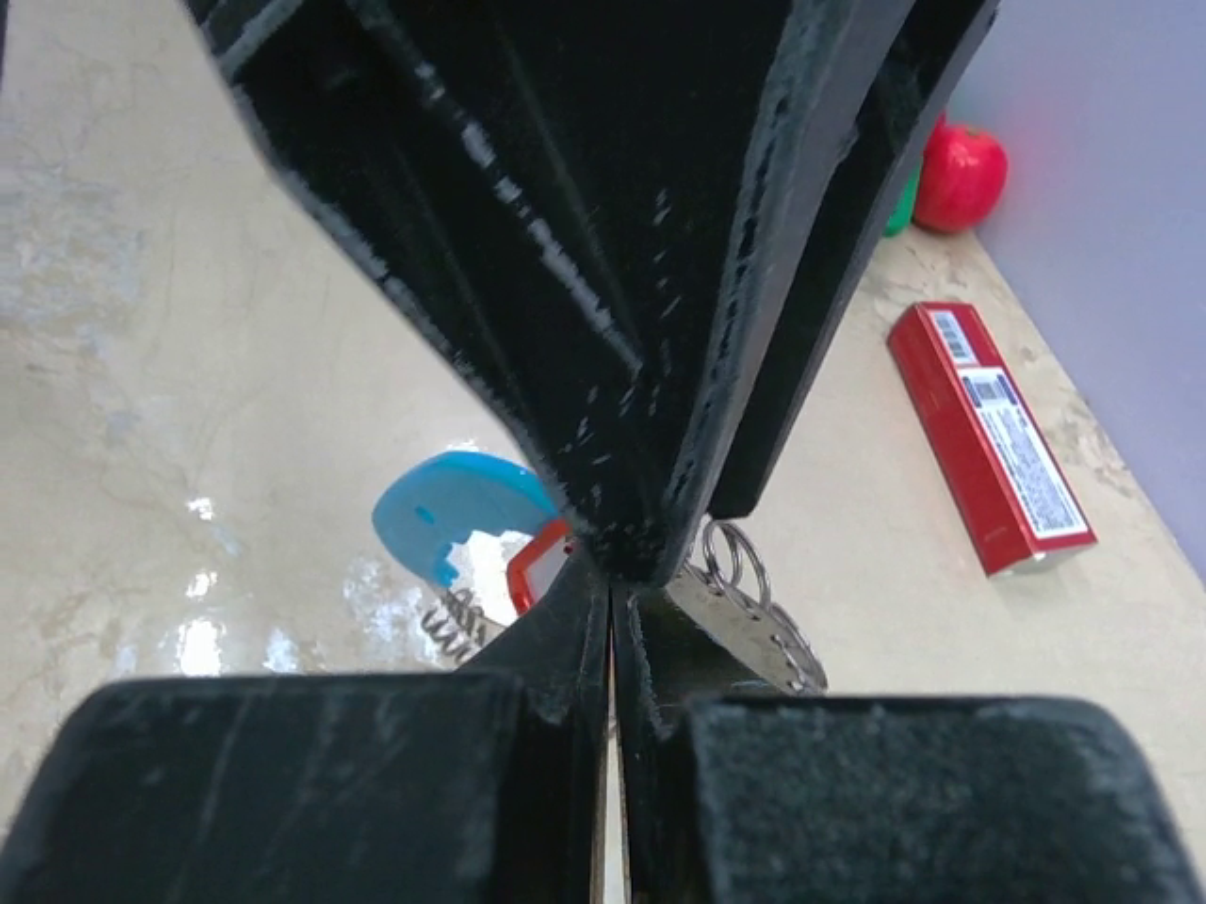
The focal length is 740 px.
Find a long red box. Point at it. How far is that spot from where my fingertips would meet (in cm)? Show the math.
Where the fingertips would meet: pixel (610, 552), depth ≈ 14.9 cm
Long red box: pixel (1024, 516), depth ≈ 43.2 cm
Ahead = object depth - fingertip depth = 43.2 - 14.9 = 28.3 cm
Right of the fingertips ≈ 24.0 cm
Down from the fingertips ≈ 1.4 cm
Distance = sqrt(ahead^2 + right^2 + down^2) = sqrt(28.3^2 + 24.0^2 + 1.4^2) = 37.1 cm
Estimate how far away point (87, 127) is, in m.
0.495
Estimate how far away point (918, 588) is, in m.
0.444
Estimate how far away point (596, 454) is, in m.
0.095
